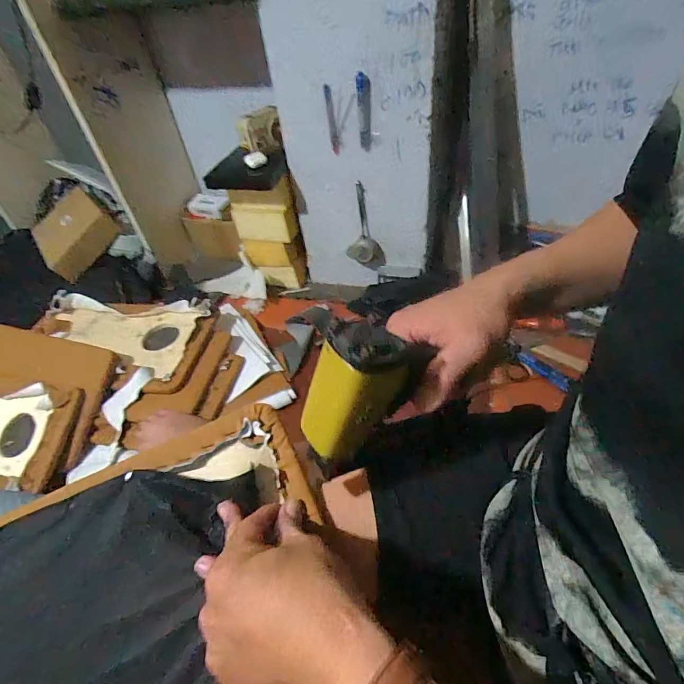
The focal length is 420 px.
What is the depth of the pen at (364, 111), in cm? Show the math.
Edge pixels: (362, 71), (367, 151)
True size across the view ≈ 15.7 cm
Size in the image = √((367 − 362)² + (151 − 71)²) = 80 px
Depth = focal length × true size / size in the image = 420 × 15.7 / 80 = 82.4 cm
